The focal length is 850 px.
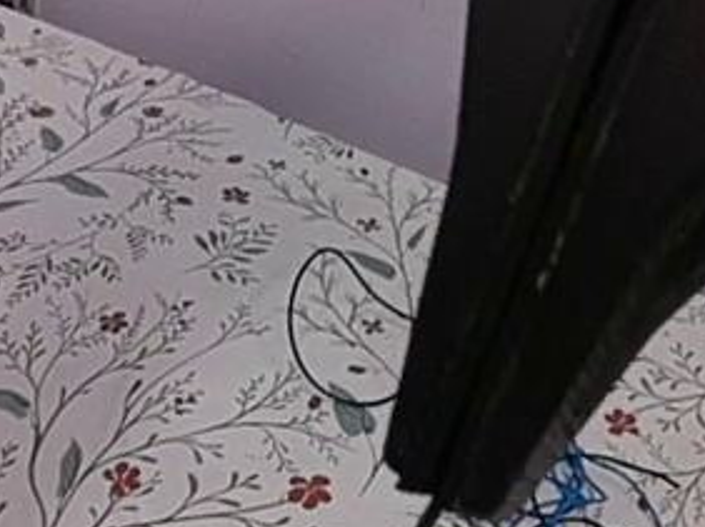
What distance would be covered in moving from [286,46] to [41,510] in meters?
0.41

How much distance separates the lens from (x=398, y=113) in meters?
0.60

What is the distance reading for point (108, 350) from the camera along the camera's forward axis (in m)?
0.38

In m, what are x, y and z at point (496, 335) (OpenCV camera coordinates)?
(0.014, 0.007, 0.081)

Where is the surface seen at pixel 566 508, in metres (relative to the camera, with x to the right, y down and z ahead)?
(0.091, 0.107, 0.352)

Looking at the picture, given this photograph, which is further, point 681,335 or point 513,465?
point 681,335

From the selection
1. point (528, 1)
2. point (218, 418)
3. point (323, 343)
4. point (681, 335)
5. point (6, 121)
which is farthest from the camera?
point (6, 121)

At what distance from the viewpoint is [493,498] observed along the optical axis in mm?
82

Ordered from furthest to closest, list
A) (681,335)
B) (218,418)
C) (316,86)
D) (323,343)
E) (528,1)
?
1. (316,86)
2. (681,335)
3. (323,343)
4. (218,418)
5. (528,1)

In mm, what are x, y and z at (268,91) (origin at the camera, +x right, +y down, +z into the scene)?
(-65, -131, 642)

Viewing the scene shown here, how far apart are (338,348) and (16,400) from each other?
15.3cm

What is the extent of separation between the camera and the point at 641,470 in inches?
14.79

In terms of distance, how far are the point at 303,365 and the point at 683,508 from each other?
18.9cm

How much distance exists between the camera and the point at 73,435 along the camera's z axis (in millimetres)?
338

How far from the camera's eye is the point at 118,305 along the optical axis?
404 mm

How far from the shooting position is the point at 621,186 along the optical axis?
74 millimetres

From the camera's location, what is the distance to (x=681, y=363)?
445 mm

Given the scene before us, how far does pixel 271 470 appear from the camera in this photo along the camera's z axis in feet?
1.12

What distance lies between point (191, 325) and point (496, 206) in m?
0.34

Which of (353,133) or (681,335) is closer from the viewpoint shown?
(681,335)

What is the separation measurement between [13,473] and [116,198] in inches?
7.55

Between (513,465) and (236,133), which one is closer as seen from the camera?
(513,465)

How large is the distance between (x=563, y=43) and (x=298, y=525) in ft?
0.92
